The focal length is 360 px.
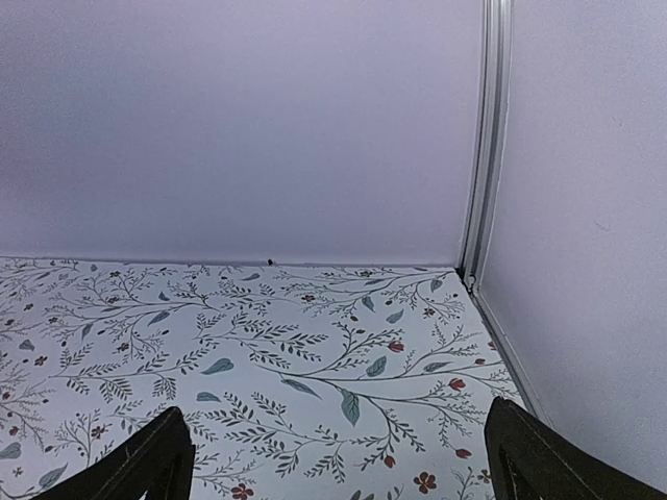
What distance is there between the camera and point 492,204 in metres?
0.46

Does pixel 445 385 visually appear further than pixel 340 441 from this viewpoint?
Yes

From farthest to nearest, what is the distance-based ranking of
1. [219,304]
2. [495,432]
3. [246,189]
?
[246,189] > [219,304] > [495,432]

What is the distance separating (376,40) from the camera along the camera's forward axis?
1.289ft

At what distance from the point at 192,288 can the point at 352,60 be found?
1.167ft

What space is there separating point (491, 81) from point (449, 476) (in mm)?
440

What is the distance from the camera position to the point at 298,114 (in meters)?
0.43

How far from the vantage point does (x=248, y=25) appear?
1.255 feet

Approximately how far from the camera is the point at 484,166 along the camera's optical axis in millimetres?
445

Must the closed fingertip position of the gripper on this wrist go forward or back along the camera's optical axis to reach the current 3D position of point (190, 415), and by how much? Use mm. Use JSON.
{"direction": "forward", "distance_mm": 163}

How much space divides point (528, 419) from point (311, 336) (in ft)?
0.96

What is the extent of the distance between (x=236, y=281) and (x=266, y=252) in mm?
85

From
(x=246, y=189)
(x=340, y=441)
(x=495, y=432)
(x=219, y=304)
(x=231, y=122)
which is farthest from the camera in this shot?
(x=246, y=189)

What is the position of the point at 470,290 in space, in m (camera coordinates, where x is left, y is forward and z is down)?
(-0.195, 0.484, 0.061)

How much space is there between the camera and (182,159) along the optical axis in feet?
1.50

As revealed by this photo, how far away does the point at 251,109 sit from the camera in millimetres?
432

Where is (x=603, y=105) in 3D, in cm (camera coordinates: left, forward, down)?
(-22.3, 21.9, -11.8)

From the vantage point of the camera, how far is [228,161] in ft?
1.51

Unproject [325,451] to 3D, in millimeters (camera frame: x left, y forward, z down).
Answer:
(7, 233, 151)

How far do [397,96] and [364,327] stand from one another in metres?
0.29

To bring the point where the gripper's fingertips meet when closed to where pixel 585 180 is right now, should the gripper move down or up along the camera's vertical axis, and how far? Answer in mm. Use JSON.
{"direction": "up", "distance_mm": 112}

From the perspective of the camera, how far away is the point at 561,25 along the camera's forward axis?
252mm

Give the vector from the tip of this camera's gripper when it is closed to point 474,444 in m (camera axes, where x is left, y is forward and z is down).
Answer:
(-0.107, 0.138, 0.100)

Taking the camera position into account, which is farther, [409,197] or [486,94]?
[409,197]

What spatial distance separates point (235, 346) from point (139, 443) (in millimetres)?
279

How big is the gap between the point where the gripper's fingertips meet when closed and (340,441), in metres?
0.17

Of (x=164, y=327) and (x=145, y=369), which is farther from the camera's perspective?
(x=164, y=327)
